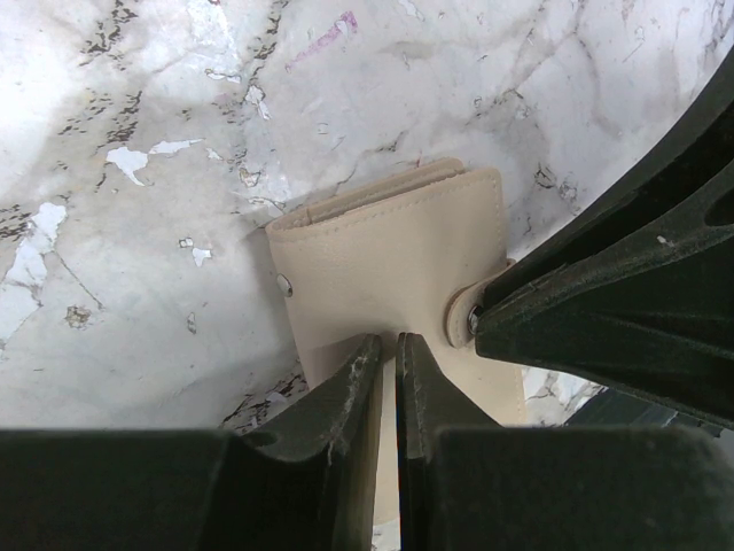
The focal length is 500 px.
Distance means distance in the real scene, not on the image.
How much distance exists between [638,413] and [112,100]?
294 mm

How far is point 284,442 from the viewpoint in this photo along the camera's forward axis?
0.073 m

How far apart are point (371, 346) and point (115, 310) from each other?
63mm

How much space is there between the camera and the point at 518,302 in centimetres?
13.7

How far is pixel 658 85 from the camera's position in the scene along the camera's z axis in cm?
22.4

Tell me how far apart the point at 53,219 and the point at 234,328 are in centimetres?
5.0

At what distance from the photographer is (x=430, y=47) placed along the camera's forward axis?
15.7 cm

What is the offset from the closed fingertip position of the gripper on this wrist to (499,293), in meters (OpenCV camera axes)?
(0.034, -0.015, 0.006)

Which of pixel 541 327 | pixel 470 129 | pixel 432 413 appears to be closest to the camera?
pixel 432 413

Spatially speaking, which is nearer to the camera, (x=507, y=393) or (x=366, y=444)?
(x=366, y=444)

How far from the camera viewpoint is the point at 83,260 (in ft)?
0.398

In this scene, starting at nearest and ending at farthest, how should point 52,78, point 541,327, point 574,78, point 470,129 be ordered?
point 52,78 → point 541,327 → point 470,129 → point 574,78

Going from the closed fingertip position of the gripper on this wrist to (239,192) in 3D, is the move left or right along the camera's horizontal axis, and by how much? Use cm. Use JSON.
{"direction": "left", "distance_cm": 4.2}

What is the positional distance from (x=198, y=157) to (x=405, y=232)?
57mm

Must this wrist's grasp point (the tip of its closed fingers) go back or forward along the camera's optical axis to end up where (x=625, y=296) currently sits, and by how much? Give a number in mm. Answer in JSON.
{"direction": "back", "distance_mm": 28}

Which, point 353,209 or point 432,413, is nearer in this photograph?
point 432,413

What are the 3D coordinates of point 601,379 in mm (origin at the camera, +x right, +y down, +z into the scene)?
(67, 30, 135)

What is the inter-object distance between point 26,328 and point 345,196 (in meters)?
0.084

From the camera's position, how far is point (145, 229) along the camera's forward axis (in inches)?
4.99

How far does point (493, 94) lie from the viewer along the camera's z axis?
0.174 meters

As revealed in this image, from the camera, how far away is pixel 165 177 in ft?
0.415

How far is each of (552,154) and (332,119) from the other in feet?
0.324

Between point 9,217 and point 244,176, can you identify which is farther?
point 244,176

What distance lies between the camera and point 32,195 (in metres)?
0.114

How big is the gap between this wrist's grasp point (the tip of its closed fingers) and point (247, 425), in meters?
0.050

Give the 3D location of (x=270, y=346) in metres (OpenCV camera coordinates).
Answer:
(-0.028, 0.021, 0.149)

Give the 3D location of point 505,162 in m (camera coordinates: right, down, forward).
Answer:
(0.052, -0.043, 0.183)
